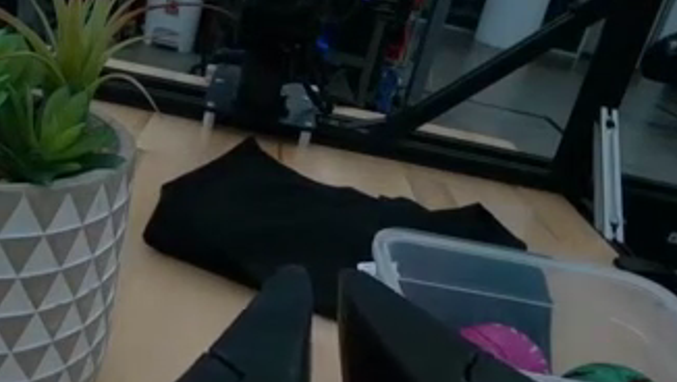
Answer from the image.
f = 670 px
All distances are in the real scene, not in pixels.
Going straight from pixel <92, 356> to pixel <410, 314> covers 0.263 metres.
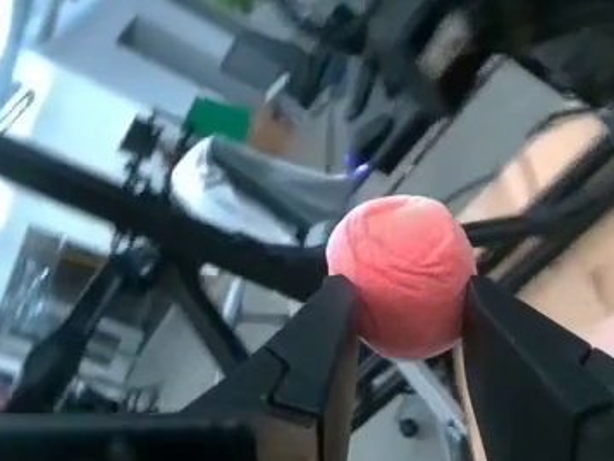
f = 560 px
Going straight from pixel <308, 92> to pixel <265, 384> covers 3.827 metres.
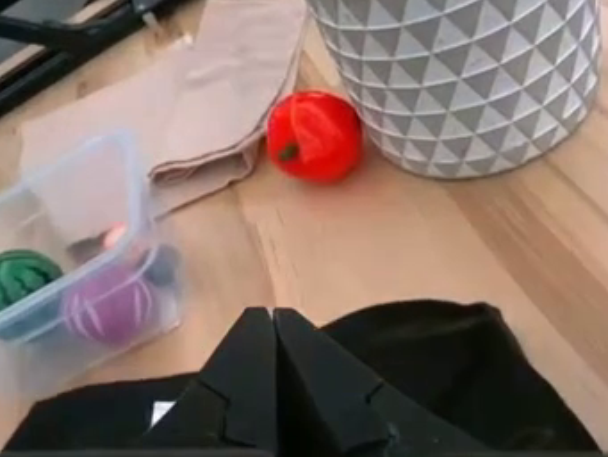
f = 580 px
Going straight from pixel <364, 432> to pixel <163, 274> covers 0.288 metres.
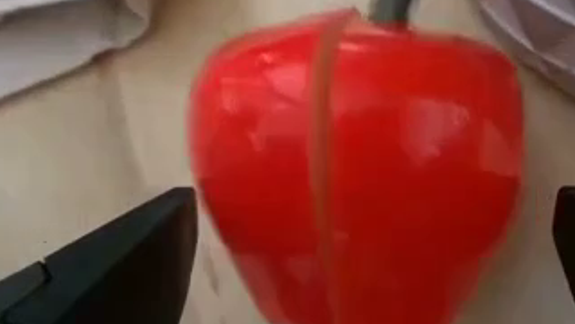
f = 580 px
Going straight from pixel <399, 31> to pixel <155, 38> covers 0.095 metres.
